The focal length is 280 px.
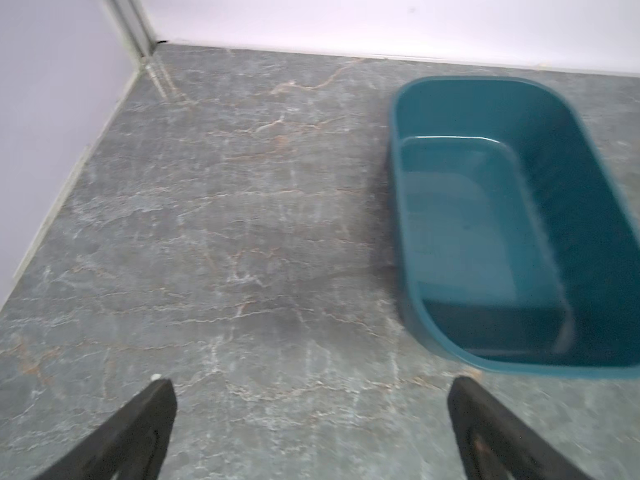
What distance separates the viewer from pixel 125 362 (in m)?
0.226

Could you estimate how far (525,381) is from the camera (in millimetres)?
227

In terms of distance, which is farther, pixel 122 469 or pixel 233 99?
pixel 233 99

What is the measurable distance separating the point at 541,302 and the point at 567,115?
156mm

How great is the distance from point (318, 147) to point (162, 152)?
0.604 ft

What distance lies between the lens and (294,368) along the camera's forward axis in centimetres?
22.7

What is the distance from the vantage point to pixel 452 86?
275 millimetres

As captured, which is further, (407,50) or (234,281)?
(407,50)

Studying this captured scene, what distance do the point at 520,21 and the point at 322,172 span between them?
0.328 m

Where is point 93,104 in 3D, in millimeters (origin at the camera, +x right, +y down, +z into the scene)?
(-299, -166, 350)

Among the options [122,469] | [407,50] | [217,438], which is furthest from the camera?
[407,50]

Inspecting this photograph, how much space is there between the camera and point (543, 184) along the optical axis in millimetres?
278

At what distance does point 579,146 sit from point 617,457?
0.221m

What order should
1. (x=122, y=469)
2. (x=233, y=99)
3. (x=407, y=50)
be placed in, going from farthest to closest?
(x=407, y=50), (x=233, y=99), (x=122, y=469)

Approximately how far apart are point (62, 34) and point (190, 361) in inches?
14.96

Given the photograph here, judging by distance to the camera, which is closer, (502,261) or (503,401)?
(503,401)

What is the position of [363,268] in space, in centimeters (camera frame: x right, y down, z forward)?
(3.9, 2.4, 26.3)

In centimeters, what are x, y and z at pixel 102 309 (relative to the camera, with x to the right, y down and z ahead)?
(-19.8, 5.9, 24.3)

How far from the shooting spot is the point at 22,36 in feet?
0.878

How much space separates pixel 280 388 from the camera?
0.221 m

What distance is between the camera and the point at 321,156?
317 mm

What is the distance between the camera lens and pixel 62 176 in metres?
0.311

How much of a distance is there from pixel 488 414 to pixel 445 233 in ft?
0.710
